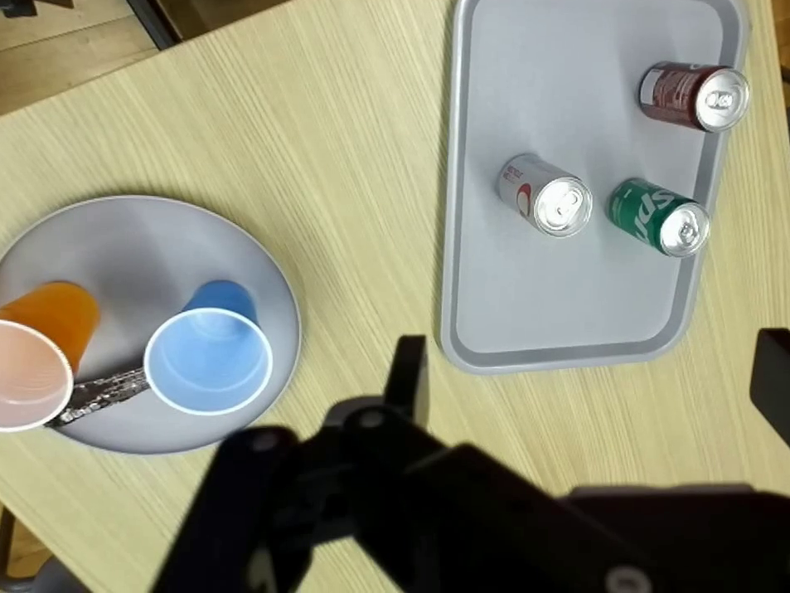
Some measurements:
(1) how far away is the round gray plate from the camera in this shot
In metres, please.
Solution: 0.535 m or so.
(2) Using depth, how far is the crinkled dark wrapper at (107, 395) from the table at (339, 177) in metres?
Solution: roughly 0.292 m
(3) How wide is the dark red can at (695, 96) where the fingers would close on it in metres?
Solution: Approximately 0.054 m.
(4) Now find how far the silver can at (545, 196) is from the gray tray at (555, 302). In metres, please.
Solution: Approximately 0.191 m.
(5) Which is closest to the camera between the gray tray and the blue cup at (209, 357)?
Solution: The blue cup is the nearer one.
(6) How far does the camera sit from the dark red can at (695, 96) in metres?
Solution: 0.524 m.
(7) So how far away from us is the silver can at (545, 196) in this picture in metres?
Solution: Around 0.514 m.
